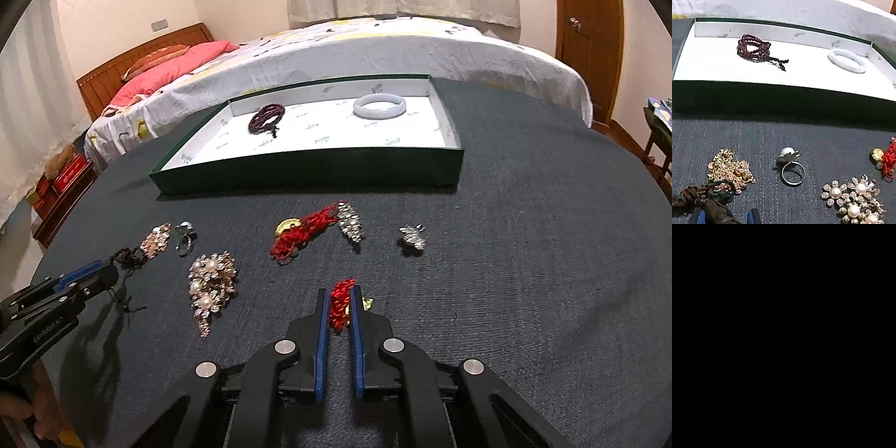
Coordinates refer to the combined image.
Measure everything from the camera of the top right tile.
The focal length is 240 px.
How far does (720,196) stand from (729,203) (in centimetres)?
1.1

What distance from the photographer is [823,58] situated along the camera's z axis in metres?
0.39

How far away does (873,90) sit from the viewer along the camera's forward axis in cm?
34.2

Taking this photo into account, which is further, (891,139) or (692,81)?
(891,139)

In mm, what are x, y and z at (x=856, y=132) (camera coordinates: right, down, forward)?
(79, 19, 249)

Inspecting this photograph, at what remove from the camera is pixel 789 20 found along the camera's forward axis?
578 mm

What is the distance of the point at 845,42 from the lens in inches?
16.74

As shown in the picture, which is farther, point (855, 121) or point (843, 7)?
point (843, 7)

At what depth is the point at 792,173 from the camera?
0.605 feet

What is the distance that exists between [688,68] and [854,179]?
8.86 inches

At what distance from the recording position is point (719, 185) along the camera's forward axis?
0.15 m

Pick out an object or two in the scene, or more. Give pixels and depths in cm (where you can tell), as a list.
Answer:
- green tray (800,102): 23.1 cm
- gold chain (730,170)
- pearl ring (790,165)
- pearl brooch (856,206): 16.2 cm
- dark red bead bracelet (753,47)
- brown-green cord (687,196)

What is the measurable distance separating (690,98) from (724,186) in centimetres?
9.4

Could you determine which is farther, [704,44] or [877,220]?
[704,44]

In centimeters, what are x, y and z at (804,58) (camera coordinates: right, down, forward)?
(3.4, -8.3, 36.6)

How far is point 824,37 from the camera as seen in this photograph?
1.356 feet

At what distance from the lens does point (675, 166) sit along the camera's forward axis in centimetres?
16.3

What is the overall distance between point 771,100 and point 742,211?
0.355ft
